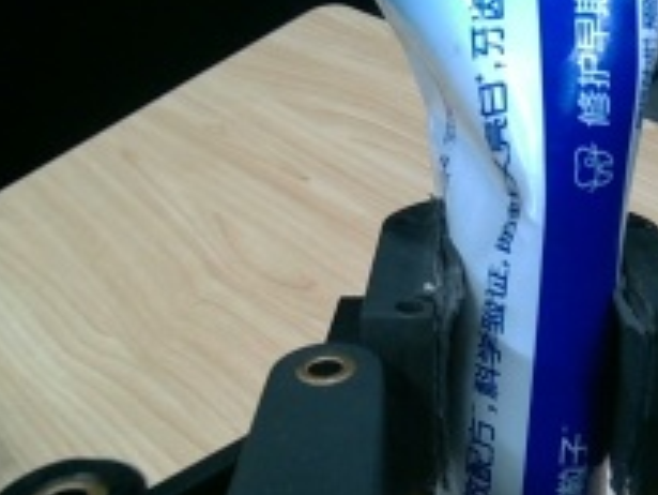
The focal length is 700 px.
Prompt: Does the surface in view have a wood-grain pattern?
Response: Yes, it does.

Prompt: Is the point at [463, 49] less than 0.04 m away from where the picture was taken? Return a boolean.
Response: False

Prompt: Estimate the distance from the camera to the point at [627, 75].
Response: 0.071 m.

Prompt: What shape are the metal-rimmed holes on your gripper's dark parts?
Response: Round

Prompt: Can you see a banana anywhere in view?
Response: No, there isn't a banana in view.

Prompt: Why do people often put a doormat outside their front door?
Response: It lets people wipe dirt and water off their shoes before going inside.

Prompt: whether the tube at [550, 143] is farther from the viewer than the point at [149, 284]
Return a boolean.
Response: False

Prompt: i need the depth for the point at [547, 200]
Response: Estimated at 0.075 m.

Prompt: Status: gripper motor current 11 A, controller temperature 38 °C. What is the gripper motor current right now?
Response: 11 A

